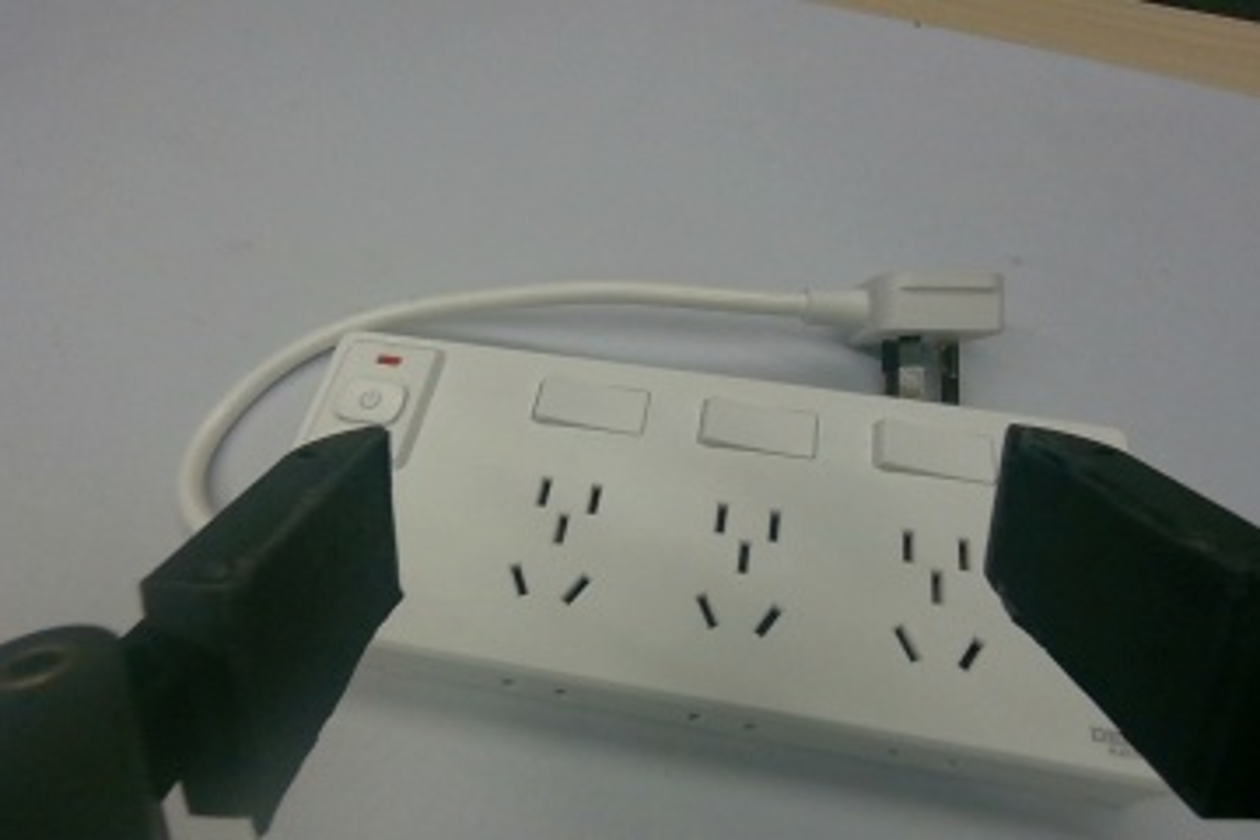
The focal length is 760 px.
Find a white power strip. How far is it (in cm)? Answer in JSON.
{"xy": [691, 540], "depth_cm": 18.2}
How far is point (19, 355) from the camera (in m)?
0.254
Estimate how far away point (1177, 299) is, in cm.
24.4
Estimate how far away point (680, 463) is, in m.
0.193
